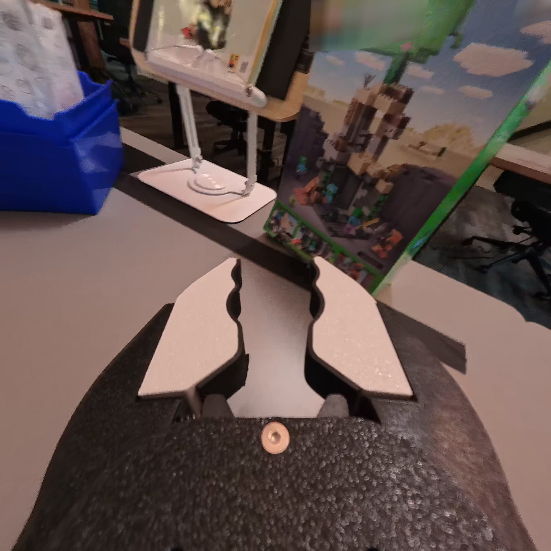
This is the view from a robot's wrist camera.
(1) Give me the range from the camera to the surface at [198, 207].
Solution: approximately 38.9 cm
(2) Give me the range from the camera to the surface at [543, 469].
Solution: approximately 20.7 cm
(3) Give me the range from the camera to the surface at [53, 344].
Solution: approximately 20.1 cm
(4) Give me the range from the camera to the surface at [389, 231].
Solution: approximately 24.0 cm
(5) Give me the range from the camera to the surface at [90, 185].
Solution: approximately 30.9 cm
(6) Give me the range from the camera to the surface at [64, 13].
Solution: approximately 210.5 cm
